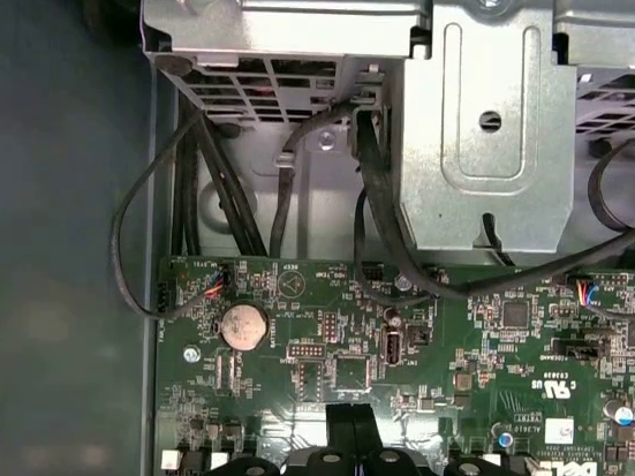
### How much depth separates the point at (401, 210) from the point at (98, 405)?
Around 0.036 meters

### What is the distance between the camera and the point at (121, 247)?
Around 0.175 meters

### Is the gap between the camera and the green motherboard near (488, 332) smaller than 0.4 meters?
Yes

### How far does the point at (439, 395) lie from the point of view of this shot?
Around 0.207 meters

### In terms of depth, which comes first from the camera: the point at (429, 174) or the point at (307, 415)?
The point at (429, 174)

### Find the distance between the point at (426, 40) and the camera.
Around 0.128 meters

